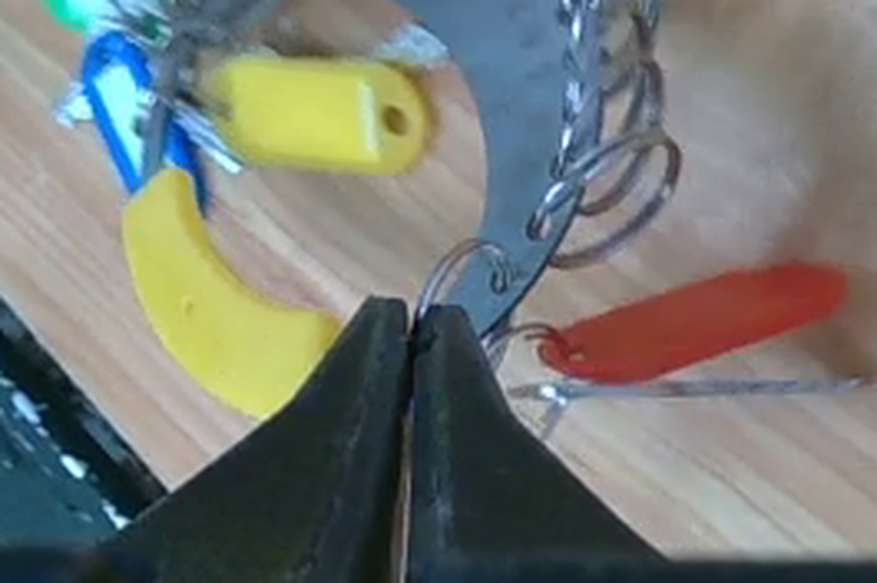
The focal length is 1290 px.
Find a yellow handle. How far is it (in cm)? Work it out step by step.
Position in the image: (359, 117)
Endpoints: (312, 166), (319, 60)
Span in the image = √((319 - 312)² + (166 - 60)²) = 106 px
Physical span ≈ 2.0 cm
Depth = focal length × physical span / span in the image = 1290 × 2.0 / 106 = 24.3 cm
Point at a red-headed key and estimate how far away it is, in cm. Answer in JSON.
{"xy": [666, 332], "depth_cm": 17.9}
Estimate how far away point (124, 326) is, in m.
0.301
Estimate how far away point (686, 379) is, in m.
0.209
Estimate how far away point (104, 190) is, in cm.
30.1
